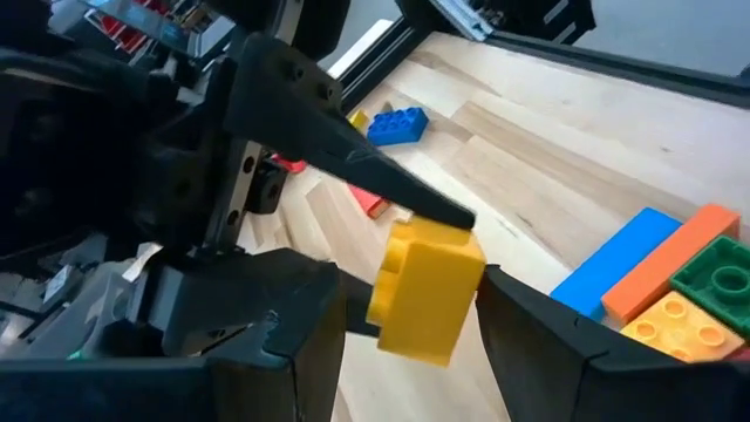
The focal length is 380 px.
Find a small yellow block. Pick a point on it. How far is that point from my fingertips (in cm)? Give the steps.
Where the fingertips would meet: pixel (413, 281), depth ≈ 11.0 cm
Small yellow block: pixel (434, 263), depth ≈ 9.1 cm
Ahead = object depth − fingertip depth = 9.1 − 11.0 = -1.9 cm
Right of the fingertips ≈ 0.3 cm
Down from the fingertips ≈ -0.7 cm
Distance = √(ahead² + right² + down²) = √((-1.9)² + 0.3² + (-0.7)²) = 2.0 cm
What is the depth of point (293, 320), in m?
0.071
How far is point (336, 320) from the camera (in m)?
0.087
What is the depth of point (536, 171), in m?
0.291
